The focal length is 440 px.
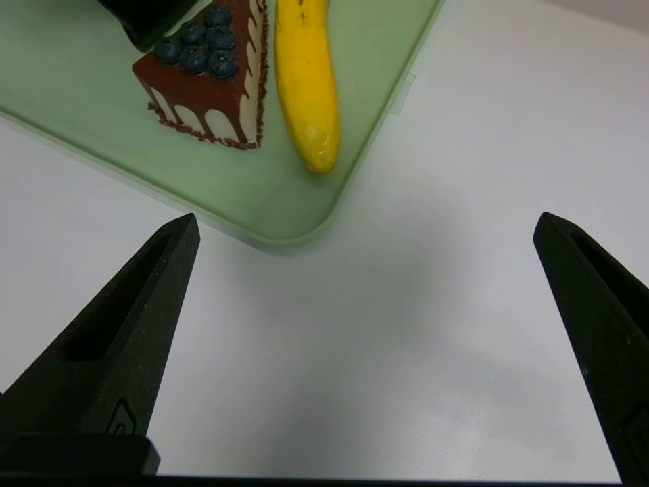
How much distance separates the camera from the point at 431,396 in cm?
23.2

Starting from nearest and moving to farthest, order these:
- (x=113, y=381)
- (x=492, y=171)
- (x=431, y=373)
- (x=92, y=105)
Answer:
(x=113, y=381)
(x=431, y=373)
(x=492, y=171)
(x=92, y=105)

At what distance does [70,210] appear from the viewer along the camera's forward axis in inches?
10.81

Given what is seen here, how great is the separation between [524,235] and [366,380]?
0.401 ft

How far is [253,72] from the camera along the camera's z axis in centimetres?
25.4

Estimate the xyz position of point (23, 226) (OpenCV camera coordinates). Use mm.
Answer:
(-189, -10, 274)

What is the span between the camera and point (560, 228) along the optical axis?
104 millimetres

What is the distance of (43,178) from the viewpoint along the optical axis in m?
0.281

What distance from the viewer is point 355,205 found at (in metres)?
0.262

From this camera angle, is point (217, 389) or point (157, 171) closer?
point (217, 389)

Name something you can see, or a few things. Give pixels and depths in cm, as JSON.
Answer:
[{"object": "table", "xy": [466, 337], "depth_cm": 23.8}]

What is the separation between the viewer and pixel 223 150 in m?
0.274

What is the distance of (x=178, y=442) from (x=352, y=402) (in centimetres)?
9.7

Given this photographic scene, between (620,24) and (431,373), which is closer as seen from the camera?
(431,373)

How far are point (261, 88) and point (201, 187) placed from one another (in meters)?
0.072

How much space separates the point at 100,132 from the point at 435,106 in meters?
0.215

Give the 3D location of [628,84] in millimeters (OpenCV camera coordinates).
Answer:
(188, -98, 268)

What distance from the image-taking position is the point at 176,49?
23.6 cm
